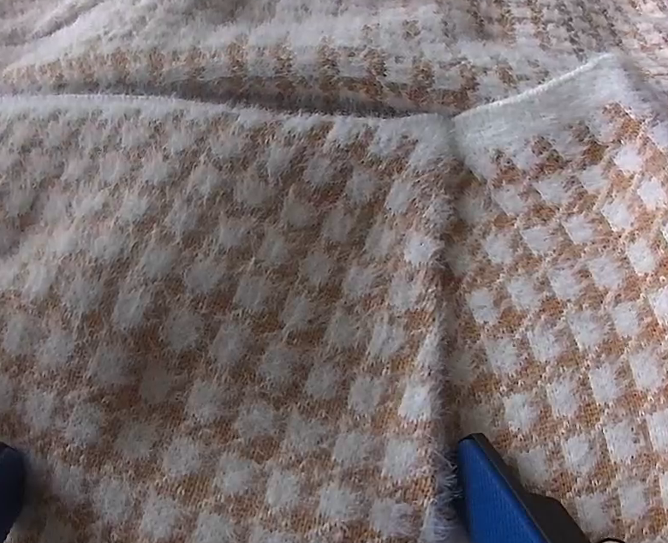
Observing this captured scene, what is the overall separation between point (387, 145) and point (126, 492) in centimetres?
10.7

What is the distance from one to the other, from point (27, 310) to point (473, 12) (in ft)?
0.62

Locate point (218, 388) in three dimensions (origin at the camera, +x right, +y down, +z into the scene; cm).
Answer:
(-2.4, 2.4, 10.6)

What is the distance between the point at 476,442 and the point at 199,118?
0.11 metres

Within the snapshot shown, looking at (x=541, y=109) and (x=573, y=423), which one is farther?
(x=541, y=109)

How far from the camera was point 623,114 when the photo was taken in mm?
126

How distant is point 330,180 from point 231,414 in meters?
0.07

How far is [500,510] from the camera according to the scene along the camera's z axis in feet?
0.29

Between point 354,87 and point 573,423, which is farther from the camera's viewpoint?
point 354,87

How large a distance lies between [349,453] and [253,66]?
0.11 meters

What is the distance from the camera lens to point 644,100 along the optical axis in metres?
0.12

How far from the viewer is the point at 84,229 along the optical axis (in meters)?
0.12

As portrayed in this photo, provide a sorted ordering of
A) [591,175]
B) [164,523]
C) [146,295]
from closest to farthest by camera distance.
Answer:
[164,523] → [146,295] → [591,175]

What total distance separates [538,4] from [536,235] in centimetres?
12.4

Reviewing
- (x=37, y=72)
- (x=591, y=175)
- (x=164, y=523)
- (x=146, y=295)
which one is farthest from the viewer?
(x=37, y=72)

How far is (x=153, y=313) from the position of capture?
109 millimetres

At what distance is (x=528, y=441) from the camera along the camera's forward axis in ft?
0.36

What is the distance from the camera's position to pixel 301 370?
0.11 metres

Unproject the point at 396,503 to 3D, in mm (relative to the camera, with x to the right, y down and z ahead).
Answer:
(14, 46, 99)

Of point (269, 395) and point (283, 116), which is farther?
point (283, 116)

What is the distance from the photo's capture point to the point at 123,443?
0.314ft

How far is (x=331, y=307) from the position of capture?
122 millimetres

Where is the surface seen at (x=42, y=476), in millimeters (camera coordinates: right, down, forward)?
(-59, 42, 90)
